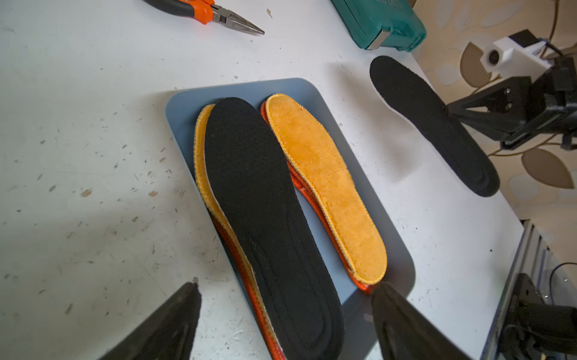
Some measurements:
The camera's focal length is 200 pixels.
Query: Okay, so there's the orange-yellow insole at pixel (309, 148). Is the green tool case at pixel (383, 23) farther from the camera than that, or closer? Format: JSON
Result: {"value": "farther"}
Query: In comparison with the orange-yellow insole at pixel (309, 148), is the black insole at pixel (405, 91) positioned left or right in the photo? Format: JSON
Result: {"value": "right"}
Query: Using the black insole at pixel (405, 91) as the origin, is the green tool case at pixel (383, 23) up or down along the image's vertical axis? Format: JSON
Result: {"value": "up"}
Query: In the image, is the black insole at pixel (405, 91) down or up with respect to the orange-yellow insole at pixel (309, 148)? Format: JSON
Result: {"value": "up"}
